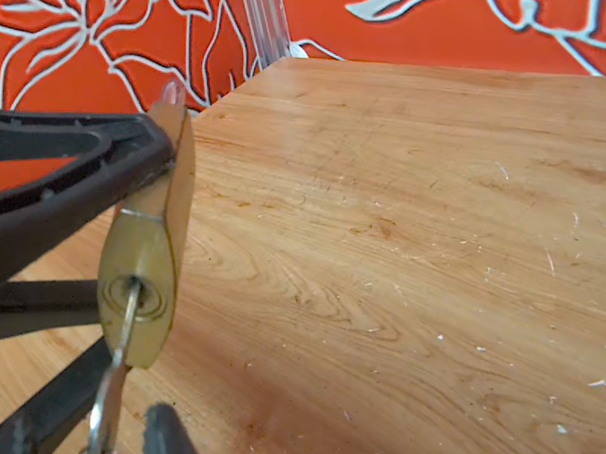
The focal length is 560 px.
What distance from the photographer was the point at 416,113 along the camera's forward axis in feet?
1.89

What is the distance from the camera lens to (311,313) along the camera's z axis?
393mm

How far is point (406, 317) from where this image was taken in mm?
384

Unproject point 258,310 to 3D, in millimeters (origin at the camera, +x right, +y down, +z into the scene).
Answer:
(-32, 51, 402)

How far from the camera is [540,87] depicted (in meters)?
0.57

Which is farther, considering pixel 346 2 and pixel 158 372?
pixel 346 2

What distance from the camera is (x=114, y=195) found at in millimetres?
107

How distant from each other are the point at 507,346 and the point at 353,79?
36.6 cm

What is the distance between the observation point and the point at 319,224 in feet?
1.53

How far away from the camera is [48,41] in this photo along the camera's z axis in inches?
21.46

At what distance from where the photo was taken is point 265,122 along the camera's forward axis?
2.030 feet

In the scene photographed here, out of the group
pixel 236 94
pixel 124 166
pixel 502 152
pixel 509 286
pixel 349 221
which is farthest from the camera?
pixel 236 94

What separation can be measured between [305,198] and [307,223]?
1.28 inches

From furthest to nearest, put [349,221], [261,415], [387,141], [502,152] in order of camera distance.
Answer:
[387,141], [502,152], [349,221], [261,415]

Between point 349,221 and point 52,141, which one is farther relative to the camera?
point 349,221

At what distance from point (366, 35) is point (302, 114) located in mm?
159

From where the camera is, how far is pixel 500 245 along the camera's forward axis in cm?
42.2

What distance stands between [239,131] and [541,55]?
28.1 cm

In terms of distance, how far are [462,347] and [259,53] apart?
528 mm

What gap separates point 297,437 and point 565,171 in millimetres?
266

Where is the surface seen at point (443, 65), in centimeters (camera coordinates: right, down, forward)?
(14.3, -16.7, 67.7)

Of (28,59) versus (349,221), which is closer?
(349,221)

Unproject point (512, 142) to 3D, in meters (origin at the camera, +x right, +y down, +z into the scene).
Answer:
(0.150, -0.066, 0.511)
